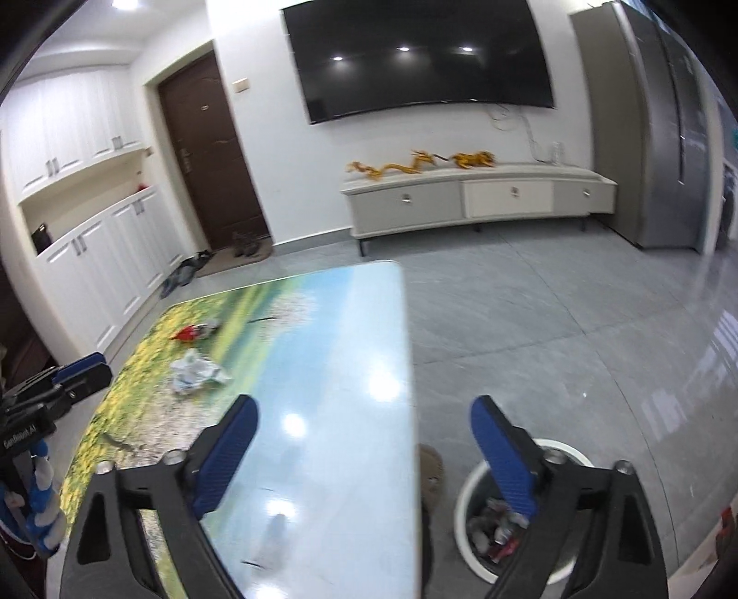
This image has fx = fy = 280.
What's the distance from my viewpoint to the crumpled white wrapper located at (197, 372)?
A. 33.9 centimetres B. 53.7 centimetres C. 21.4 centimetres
A.

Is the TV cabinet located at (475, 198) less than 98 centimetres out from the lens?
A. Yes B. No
B.

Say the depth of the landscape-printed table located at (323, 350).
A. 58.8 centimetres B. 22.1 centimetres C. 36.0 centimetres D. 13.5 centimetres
C.

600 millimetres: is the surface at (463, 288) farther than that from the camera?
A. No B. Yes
B.

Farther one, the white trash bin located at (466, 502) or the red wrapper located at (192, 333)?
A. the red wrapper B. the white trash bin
A.

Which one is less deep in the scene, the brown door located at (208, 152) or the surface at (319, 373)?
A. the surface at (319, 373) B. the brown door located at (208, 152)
A.

